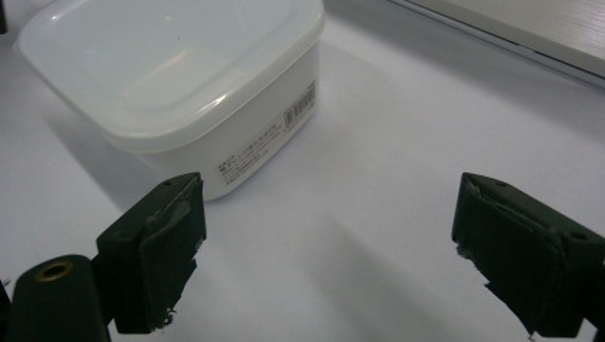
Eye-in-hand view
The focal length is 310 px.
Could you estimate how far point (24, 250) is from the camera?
I'd say 6.2 inches.
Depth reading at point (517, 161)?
The depth is 6.4 inches.
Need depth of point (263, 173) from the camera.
Close to 6.8 inches.
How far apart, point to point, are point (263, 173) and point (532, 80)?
Around 6.8 inches.
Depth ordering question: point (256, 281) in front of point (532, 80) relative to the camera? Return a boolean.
True
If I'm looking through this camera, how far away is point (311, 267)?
Close to 5.7 inches.
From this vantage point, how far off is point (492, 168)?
That's 6.4 inches.
